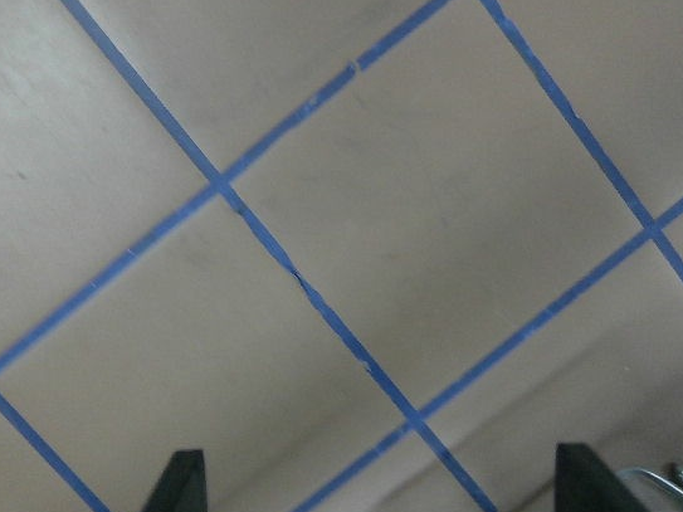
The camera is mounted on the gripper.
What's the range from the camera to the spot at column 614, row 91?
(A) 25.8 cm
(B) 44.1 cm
B
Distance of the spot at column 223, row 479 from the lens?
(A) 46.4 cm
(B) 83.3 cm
A
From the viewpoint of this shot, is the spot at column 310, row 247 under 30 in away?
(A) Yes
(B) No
A
